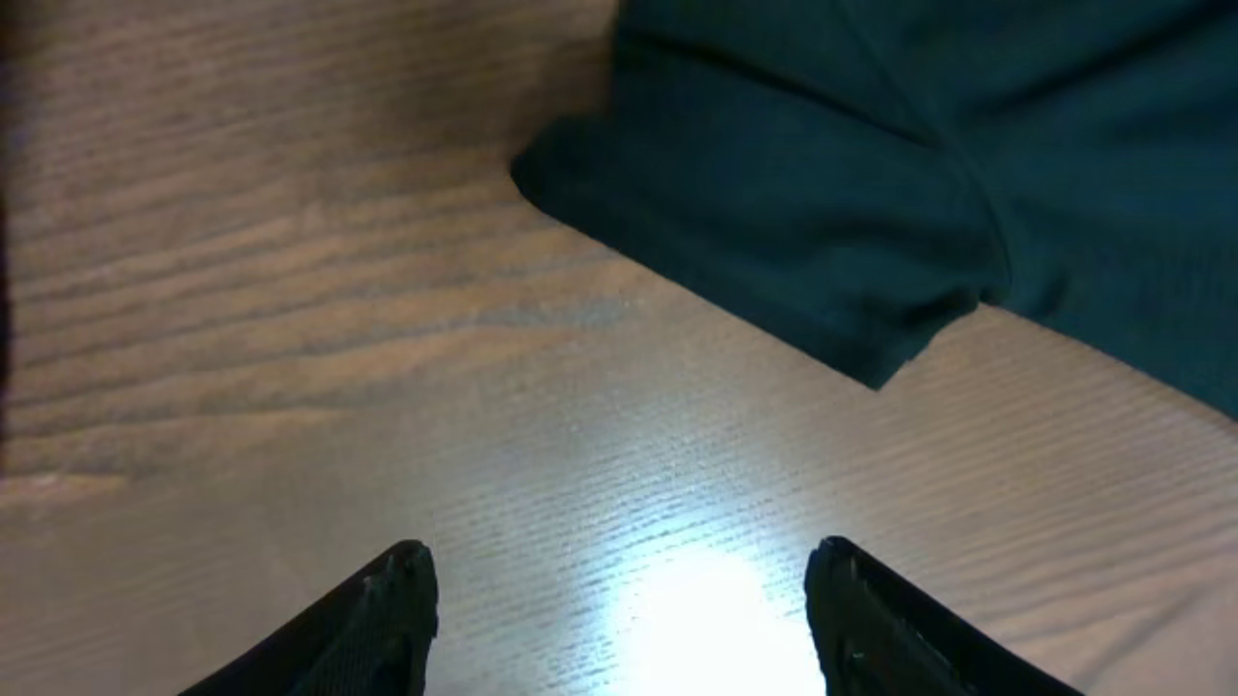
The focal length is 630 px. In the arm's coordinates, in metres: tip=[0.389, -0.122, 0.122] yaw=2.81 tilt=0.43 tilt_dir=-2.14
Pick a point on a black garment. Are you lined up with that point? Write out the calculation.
Black garment: at (871, 163)
Going straight down, the gripper lands at: (582, 428)
Error right in the picture: about 0.104 m
Error up in the picture: about 0.097 m
Picture right, in the arm's axes = (cos(yaw), sin(yaw)) = (cos(2.81), sin(2.81)) = (-0.946, 0.326)
Picture up, in the arm's axes = (-sin(yaw), cos(yaw)) = (-0.326, -0.946)
Move = error right * picture right + error up * picture up = 0.104 * (-0.946, 0.326) + 0.097 * (-0.326, -0.946) = (-0.130, -0.058) m
New position = tip + move = (0.389, -0.122) + (-0.130, -0.058) = (0.259, -0.180) m
Length of the move = sqrt((-0.130)^2 + (-0.058)^2) = 0.142 m
Lined up (within 0.02 m)? 0.142 >= 0.02, so no
